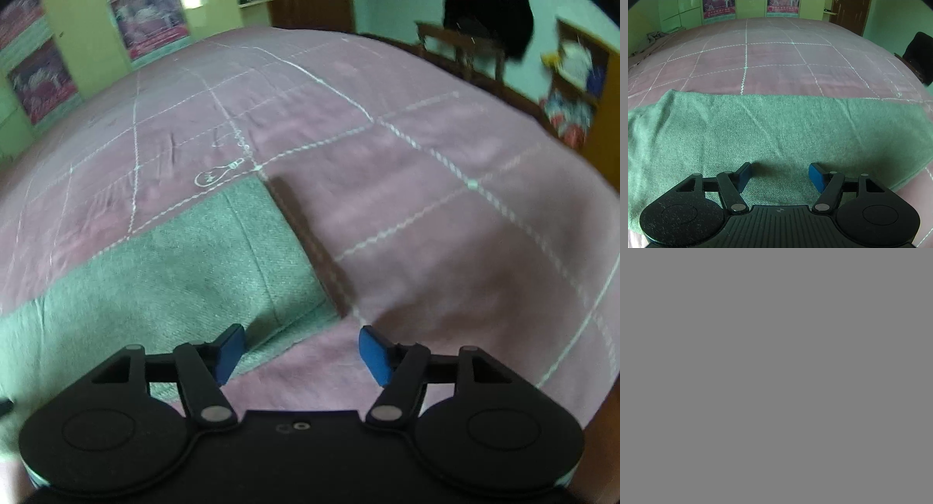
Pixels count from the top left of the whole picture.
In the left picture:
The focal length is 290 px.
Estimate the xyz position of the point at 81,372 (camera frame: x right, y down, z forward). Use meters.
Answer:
(-0.176, 0.088, 0.166)

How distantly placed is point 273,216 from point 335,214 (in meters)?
0.05

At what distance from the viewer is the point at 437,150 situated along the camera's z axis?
236 millimetres

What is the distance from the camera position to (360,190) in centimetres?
22.4

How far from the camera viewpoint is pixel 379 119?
283 millimetres

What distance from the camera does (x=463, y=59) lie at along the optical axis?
1247 mm

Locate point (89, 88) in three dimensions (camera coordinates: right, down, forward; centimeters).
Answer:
(-124.4, -101.9, 110.3)

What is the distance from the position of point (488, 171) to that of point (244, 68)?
0.47 metres

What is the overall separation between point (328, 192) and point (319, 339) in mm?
122

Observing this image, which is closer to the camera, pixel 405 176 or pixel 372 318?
pixel 372 318

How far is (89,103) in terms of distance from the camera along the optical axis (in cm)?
73.8

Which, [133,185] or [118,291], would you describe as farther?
[133,185]

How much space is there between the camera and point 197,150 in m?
0.32

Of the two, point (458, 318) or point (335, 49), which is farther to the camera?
point (335, 49)

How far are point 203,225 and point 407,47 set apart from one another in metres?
2.36

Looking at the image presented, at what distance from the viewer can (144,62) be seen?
3.913 ft

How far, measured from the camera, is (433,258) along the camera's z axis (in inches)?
6.85
